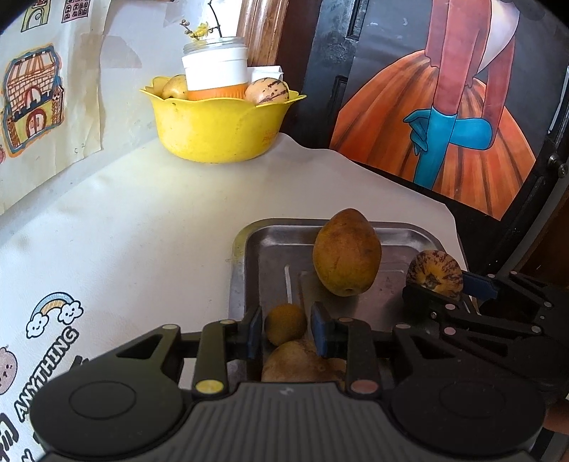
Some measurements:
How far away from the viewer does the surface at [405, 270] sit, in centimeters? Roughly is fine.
23 centimeters.

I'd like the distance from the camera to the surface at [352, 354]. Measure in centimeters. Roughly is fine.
8 centimeters.

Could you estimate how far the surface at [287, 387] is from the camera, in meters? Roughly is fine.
0.06 meters.

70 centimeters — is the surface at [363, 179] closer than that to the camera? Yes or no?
Yes.

